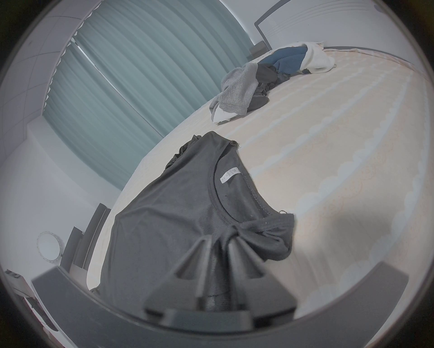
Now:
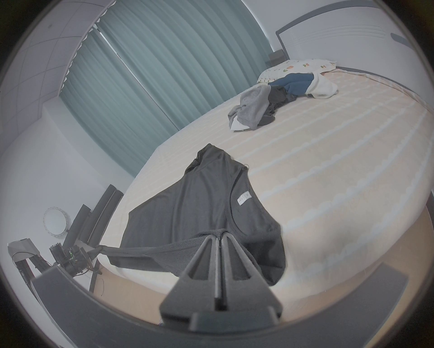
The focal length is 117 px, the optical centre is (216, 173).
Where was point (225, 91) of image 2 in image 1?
[209, 92]
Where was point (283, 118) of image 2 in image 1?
[280, 97]
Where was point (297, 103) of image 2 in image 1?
[292, 81]
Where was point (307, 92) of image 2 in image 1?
[302, 68]
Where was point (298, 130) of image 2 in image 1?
[307, 105]
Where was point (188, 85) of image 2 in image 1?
[169, 90]
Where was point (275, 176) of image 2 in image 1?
[296, 175]
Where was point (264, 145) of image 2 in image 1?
[262, 131]
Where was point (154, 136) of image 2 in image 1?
[139, 148]
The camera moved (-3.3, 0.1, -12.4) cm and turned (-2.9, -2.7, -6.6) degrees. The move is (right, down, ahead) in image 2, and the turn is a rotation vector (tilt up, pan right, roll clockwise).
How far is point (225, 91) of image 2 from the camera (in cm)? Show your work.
Match in image 1: (209, 92)
Lens distortion: too large to triangulate
Depth ≈ 133.7 cm
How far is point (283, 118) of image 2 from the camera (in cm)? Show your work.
Match in image 1: (280, 97)
Lens distortion: too large to triangulate
Depth ≈ 36.2 cm
